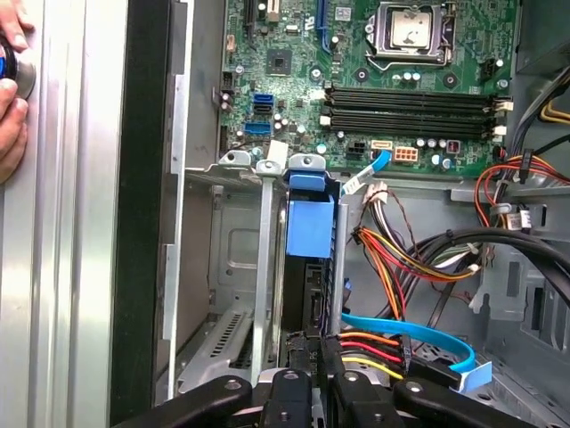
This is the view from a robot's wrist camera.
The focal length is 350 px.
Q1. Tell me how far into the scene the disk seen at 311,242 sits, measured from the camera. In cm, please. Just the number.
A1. 17.0

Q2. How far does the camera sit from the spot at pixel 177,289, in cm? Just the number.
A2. 16.3

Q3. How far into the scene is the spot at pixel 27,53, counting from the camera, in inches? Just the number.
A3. 13.0

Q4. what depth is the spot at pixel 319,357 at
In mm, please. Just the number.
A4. 143

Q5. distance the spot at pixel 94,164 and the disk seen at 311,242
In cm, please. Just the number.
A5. 26.4

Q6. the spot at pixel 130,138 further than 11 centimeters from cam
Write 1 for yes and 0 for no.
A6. 1

